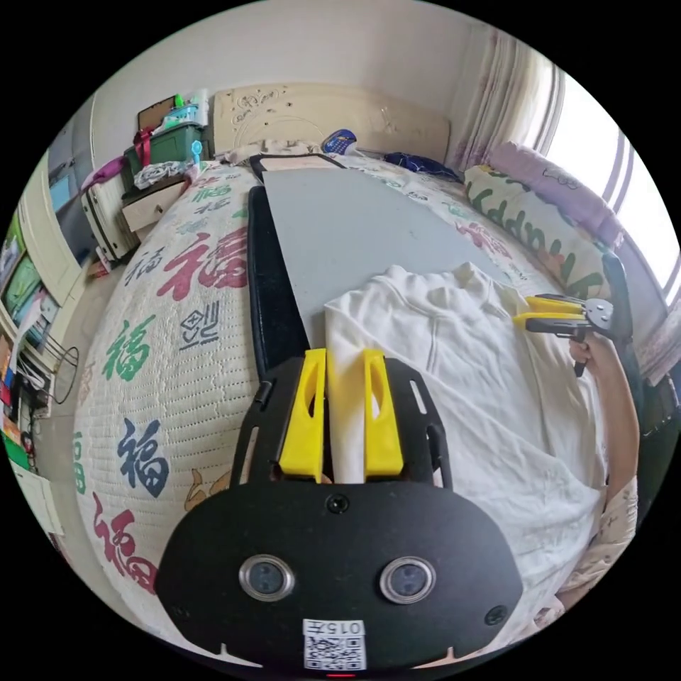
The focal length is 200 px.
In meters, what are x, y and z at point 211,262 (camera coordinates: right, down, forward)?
(-0.277, -0.180, 0.340)

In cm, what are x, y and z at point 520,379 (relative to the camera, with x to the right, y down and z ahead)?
(28.3, 4.9, 24.4)

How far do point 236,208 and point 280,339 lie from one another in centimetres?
56.2

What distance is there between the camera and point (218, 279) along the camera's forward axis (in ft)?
1.01

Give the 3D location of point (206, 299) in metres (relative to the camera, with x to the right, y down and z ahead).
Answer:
(-0.232, -0.083, 0.282)

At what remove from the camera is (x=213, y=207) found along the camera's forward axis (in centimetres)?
50.5

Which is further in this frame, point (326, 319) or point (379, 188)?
point (379, 188)

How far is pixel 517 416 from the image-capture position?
0.673 feet

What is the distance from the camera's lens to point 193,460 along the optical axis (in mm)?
164

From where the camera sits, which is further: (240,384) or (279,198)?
(279,198)

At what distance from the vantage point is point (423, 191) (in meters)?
0.80

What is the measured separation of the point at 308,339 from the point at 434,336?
168 mm

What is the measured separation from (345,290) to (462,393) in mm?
216

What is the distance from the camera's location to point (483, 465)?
168mm

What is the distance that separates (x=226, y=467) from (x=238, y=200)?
785mm

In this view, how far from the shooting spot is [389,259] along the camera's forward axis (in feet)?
1.15

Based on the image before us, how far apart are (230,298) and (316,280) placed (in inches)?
5.57

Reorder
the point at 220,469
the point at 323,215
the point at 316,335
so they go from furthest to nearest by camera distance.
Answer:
1. the point at 323,215
2. the point at 316,335
3. the point at 220,469

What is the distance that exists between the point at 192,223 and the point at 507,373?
2.858ft

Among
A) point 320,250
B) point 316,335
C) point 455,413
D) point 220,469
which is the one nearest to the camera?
point 220,469

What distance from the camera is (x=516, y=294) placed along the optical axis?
32.4 centimetres

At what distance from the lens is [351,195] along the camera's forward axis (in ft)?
1.83

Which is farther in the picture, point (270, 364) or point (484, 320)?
point (484, 320)
